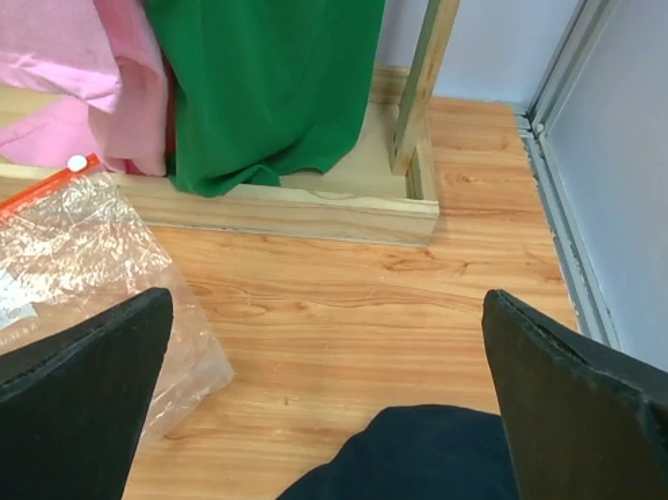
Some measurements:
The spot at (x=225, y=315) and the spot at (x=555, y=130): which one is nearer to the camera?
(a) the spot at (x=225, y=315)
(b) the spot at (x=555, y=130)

(a) the spot at (x=225, y=315)

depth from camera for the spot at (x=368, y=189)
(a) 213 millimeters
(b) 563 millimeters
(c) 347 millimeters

(b) 563 millimeters

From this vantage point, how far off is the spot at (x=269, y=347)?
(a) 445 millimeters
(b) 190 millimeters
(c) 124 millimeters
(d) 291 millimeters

(a) 445 millimeters

